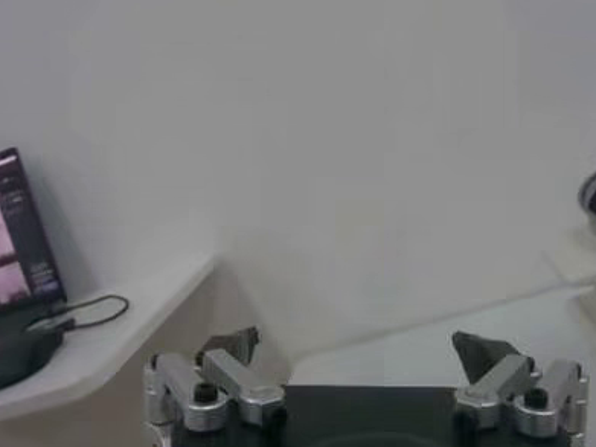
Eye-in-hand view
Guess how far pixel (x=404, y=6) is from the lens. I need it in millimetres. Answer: 644 millimeters.
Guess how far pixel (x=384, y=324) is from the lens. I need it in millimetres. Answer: 766 millimeters.
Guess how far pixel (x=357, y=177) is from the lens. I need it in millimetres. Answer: 716 millimeters.
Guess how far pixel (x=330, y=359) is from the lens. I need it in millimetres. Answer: 763 millimeters.
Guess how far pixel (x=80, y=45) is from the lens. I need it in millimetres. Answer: 743 millimeters.
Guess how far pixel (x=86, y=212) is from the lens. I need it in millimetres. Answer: 813 millimeters.
